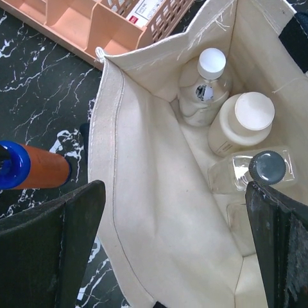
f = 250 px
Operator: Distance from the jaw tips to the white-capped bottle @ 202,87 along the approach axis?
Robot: About 7.5 in.
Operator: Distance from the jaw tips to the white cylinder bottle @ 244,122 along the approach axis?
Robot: About 5.0 in.
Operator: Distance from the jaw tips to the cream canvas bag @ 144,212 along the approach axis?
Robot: About 1.8 in.
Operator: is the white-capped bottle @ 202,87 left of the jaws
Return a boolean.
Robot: False
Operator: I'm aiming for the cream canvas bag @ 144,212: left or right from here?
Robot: Left.
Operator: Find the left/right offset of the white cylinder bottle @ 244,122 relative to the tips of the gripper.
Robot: 2.9 in to the right.
